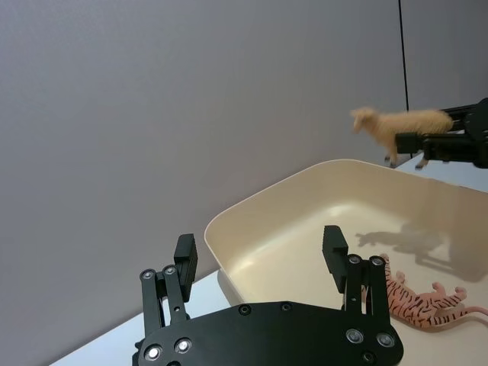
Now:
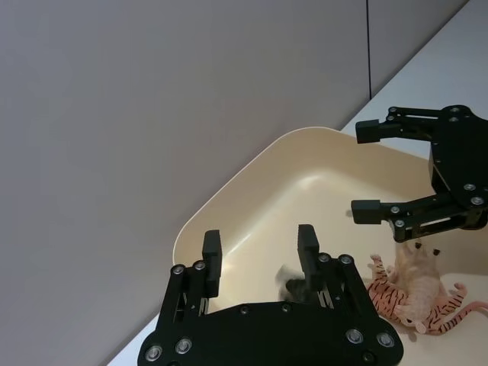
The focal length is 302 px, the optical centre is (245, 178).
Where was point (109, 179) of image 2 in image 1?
[174, 155]
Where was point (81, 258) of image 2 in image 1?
[140, 210]
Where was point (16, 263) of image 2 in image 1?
[100, 194]
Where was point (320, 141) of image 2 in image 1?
[350, 172]
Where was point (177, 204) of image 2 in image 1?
[218, 195]
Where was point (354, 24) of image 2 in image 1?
[391, 88]
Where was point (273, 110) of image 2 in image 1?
[310, 141]
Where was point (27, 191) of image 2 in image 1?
[122, 144]
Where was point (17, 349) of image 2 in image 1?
[78, 267]
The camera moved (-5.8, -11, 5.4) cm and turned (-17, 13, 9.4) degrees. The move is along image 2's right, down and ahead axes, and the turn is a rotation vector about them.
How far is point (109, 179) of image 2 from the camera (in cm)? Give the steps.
In image 1: (174, 155)
Lens distortion: small
Corrected for the turn = (174, 155) rotated by (17, -13, -9.4) degrees = (77, 74)
Disparity in y = 74 − 179 = -105 px
Pixels from centre = 74 − 178 = -104 px
Depth = (focal length × move down − pixels from centre × move ahead) / disparity = (302 × (-11) − (-104) × 5.4) / (-105) = (-3322 − (-561.6)) / (-105) = -2760.4 / (-105) = 26.3 cm
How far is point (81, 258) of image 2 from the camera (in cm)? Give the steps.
In image 1: (140, 210)
Lens distortion: small
Corrected for the turn = (140, 210) rotated by (17, -13, -9.4) degrees = (54, 143)
Disparity in y = 143 − 258 = -115 px
Pixels from centre = 143 − 178 = -35 px
Depth = (focal length × move down − pixels from centre × move ahead) / disparity = (302 × (-11) − (-35) × 5.4) / (-115) = (-3322 − (-189)) / (-115) = -3133 / (-115) = 27.2 cm
